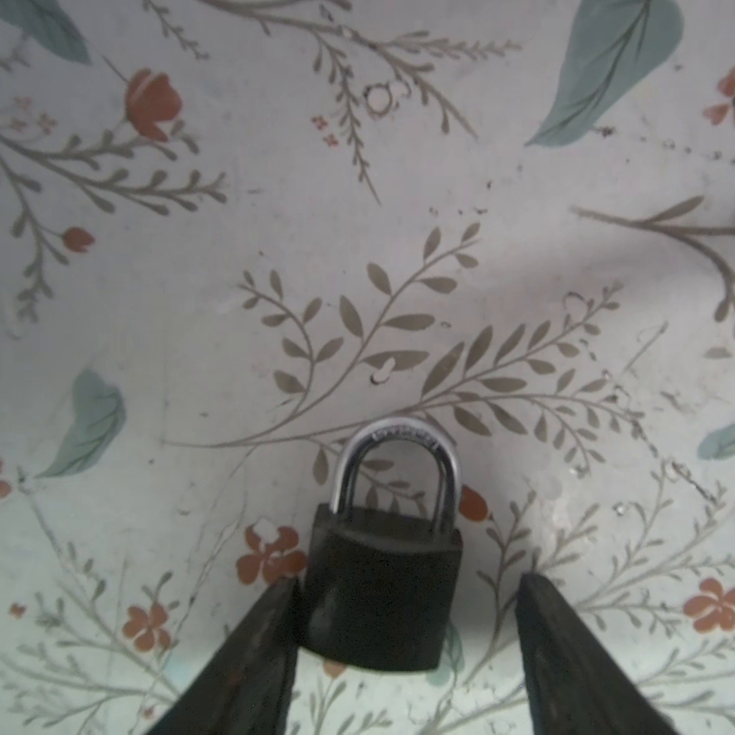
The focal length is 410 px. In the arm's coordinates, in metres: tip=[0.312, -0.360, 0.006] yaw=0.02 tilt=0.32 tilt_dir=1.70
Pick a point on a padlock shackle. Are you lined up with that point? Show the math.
Padlock shackle: pixel (405, 431)
Where the gripper would land: (405, 601)
Gap right in the picture ≈ 0.000 m
Gap up in the picture ≈ 0.037 m
Picture right, in the arm's axes = (cos(yaw), sin(yaw)) = (cos(0.02), sin(0.02)) = (1.000, 0.020)
Picture up, in the arm's axes = (-sin(yaw), cos(yaw)) = (-0.020, 1.000)
Move = gap right × picture right + gap up × picture up = 0.000 × (1.000, 0.020) + 0.037 × (-0.020, 1.000) = (-0.001, 0.037) m
Goal = tip + move = (0.312, -0.360) + (-0.001, 0.037) = (0.311, -0.323) m
Distance to move = √((-0.001)² + 0.037²) = 0.037 m
Lined up (within 0.02 m)? 0.037 ≥ 0.02, so no
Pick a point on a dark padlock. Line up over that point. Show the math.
Dark padlock: pixel (381, 611)
Where the gripper would land: (405, 601)
Gap right in the picture ≈ -0.004 m
Gap up in the picture ≈ 0.007 m (measured parallel to the ground, though from here the point appears below the landing spot)
Picture right, in the arm's axes = (cos(yaw), sin(yaw)) = (cos(0.02), sin(0.02)) = (1.000, 0.020)
Picture up, in the arm's axes = (-sin(yaw), cos(yaw)) = (-0.020, 1.000)
Move = gap right × picture right + gap up × picture up = -0.004 × (1.000, 0.020) + 0.007 × (-0.020, 1.000) = (-0.004, 0.007) m
Goal = tip + move = (0.312, -0.360) + (-0.004, 0.007) = (0.308, -0.353) m
Distance to move = √((-0.004)² + 0.007²) = 0.008 m
Already lined up (within 0.02 m)? 0.008 < 0.02, so yes
